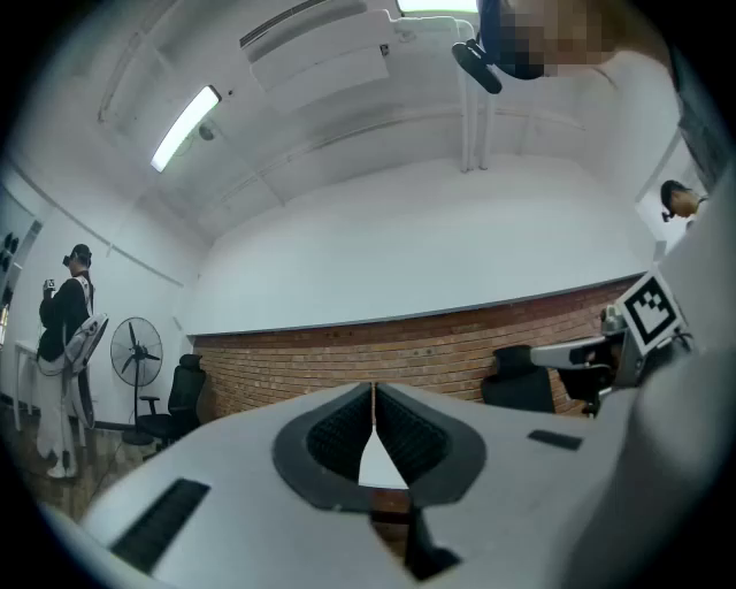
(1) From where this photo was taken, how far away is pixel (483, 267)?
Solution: Approx. 0.98 meters
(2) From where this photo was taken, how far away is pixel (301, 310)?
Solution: Approx. 1.24 meters
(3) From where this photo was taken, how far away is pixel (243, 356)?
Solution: Approx. 1.42 meters
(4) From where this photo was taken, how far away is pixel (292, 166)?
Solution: Approx. 1.55 meters
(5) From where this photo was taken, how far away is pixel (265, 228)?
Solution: Approx. 1.87 meters
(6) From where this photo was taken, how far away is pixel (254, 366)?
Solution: Approx. 1.34 meters
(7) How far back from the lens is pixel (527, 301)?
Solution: Approx. 0.92 meters
